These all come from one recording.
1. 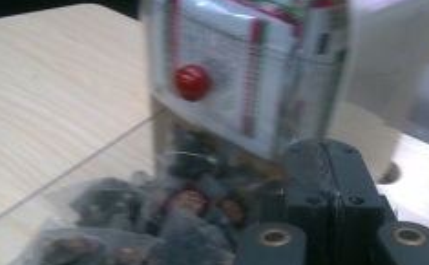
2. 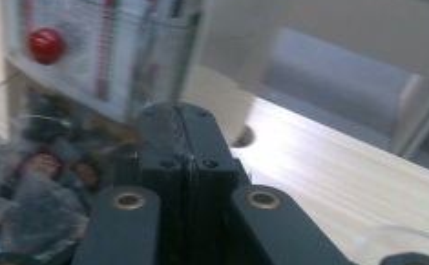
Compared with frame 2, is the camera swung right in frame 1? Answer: No
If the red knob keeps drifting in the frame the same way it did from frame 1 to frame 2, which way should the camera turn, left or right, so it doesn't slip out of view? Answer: Left
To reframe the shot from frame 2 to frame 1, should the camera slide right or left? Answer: Left
